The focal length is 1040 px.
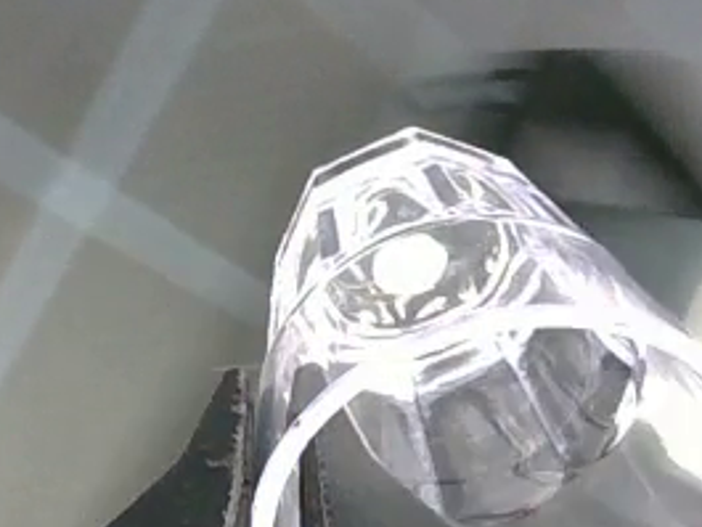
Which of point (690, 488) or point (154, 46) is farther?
point (154, 46)

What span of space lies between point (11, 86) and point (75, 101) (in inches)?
0.79

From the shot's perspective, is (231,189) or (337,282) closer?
(337,282)

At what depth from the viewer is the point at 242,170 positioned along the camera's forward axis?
0.347 meters

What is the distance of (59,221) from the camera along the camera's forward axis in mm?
307

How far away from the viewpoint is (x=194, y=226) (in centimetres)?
33.8

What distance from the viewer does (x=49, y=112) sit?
30.0cm

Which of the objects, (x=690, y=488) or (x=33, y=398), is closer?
(x=690, y=488)

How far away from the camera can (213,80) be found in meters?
0.335

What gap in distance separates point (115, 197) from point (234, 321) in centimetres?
6.3

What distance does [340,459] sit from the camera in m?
0.110

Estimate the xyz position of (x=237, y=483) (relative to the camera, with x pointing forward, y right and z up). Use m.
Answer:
(0.104, -0.012, -0.022)

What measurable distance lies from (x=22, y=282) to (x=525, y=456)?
19.5 cm

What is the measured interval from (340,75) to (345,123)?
0.056 ft

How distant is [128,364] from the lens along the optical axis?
1.079 feet

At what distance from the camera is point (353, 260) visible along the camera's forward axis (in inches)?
5.76

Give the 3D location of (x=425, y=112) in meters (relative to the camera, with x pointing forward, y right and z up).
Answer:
(0.397, 0.028, 0.057)
